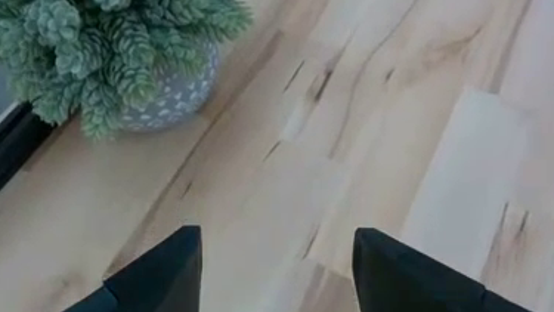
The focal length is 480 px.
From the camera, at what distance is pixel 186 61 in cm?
24.1

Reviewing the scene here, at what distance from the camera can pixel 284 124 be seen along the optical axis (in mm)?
308

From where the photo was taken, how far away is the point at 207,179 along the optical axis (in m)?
0.288

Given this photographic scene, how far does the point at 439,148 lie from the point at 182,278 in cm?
24.0

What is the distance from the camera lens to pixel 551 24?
1.117ft

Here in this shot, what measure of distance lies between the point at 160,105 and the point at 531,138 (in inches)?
8.52

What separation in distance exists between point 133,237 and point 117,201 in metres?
0.027

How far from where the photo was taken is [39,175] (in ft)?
0.973

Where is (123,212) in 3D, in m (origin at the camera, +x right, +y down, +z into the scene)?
(-0.092, 0.034, 0.278)

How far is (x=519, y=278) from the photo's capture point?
0.806 feet

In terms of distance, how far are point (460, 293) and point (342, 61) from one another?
0.274m

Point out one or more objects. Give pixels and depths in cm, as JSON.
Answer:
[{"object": "table", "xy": [277, 268], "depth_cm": 25.5}]

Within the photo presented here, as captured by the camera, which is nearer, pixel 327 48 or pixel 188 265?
pixel 188 265

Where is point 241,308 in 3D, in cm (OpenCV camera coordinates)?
(-1.9, 7.8, 24.3)

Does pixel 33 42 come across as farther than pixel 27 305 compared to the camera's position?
No

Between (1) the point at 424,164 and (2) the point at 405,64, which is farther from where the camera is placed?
(2) the point at 405,64

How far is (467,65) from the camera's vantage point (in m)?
0.325

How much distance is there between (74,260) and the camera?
0.262 meters
